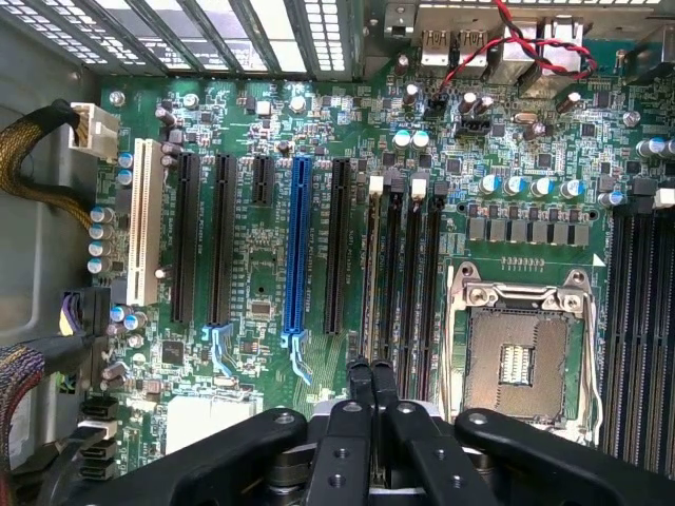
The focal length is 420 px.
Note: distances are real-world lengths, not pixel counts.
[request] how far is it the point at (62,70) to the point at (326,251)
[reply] Approx. 163 mm
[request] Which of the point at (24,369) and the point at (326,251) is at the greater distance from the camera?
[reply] The point at (326,251)
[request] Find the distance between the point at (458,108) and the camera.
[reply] Approx. 213 mm
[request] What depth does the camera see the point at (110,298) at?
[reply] Approx. 225 mm
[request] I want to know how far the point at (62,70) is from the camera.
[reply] Approx. 209 mm
